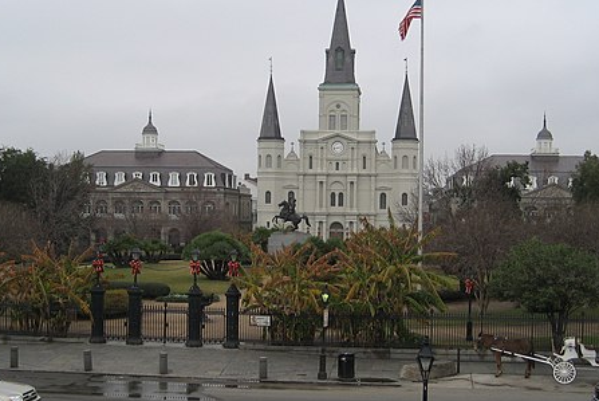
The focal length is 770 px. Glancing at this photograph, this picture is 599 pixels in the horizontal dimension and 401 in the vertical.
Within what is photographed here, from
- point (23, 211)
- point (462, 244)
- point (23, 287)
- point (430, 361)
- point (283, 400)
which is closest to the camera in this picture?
point (430, 361)

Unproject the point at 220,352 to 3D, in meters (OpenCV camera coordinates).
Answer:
(-2.72, 5.22, 26.57)

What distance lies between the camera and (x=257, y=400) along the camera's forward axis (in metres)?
19.8

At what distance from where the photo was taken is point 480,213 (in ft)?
144

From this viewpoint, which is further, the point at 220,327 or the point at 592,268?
the point at 220,327

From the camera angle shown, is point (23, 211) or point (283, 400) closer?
point (283, 400)

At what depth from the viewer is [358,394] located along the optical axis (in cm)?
2072

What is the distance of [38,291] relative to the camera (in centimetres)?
2843

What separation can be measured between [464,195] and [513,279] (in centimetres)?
3551

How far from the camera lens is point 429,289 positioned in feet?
84.4

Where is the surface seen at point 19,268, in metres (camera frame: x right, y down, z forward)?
(-10.94, 2.67, 30.19)

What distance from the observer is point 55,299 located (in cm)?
2838

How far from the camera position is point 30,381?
2218 cm

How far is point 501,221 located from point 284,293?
20564mm

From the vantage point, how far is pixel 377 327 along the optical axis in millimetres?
26565

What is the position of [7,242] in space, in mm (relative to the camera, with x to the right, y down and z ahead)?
(-19454, 2767, 51478)

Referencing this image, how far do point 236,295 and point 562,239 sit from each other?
2524cm

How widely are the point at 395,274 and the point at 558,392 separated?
21.7ft

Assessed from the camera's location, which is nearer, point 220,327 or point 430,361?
point 430,361

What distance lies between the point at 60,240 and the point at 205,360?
45346 millimetres

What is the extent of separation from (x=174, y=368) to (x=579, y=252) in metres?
14.3

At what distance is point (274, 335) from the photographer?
1072 inches

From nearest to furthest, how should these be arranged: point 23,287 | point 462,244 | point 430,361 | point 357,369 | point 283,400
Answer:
point 430,361 → point 283,400 → point 357,369 → point 23,287 → point 462,244
